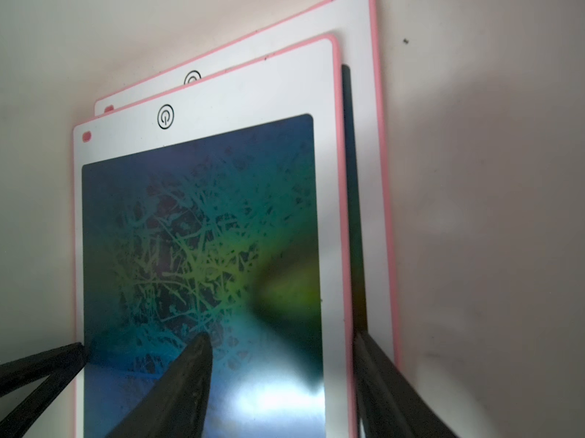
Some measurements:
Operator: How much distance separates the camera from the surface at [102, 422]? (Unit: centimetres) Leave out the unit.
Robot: 14.6
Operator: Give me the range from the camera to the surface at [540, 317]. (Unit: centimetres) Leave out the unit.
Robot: 8.7
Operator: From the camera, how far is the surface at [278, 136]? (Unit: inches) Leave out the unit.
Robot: 4.2
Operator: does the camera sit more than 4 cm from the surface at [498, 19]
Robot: yes
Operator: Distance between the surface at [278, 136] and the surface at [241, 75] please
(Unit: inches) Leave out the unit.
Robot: 1.4
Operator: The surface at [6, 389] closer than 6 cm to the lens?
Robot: no
